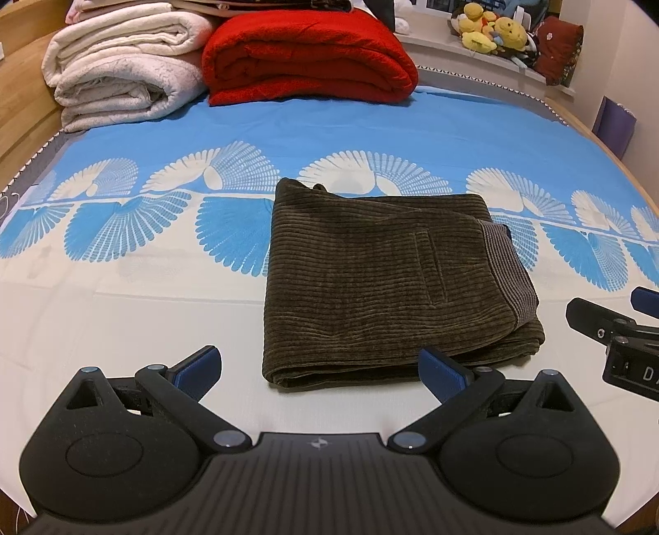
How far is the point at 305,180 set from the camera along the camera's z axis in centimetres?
51.4

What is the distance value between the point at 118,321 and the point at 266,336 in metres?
0.220

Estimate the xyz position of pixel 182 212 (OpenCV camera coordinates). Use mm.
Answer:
(-233, -105, 462)

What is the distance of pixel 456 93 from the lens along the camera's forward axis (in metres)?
0.861

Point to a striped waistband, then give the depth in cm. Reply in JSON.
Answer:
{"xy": [506, 271], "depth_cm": 30.6}

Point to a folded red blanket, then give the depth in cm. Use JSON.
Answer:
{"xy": [309, 57], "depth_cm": 62.8}

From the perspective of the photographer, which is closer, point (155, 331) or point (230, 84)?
point (155, 331)

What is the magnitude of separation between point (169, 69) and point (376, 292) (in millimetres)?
799

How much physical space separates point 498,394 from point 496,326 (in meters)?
0.228

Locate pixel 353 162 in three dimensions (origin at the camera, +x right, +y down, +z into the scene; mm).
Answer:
(59, -217, 556)

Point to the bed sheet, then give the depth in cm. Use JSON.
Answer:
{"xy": [123, 312], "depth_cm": 34.4}

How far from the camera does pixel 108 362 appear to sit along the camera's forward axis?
0.981 ft

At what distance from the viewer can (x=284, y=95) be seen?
73.6 centimetres

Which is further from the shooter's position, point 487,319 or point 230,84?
point 230,84

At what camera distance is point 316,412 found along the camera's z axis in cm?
28.7

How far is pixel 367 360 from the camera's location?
0.885 feet

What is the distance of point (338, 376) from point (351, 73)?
2.430ft

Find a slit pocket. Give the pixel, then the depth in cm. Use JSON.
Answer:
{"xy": [431, 268], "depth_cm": 32.5}

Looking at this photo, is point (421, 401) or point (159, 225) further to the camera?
point (159, 225)

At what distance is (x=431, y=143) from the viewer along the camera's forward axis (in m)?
0.624

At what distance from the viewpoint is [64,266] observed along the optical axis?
15.09 inches
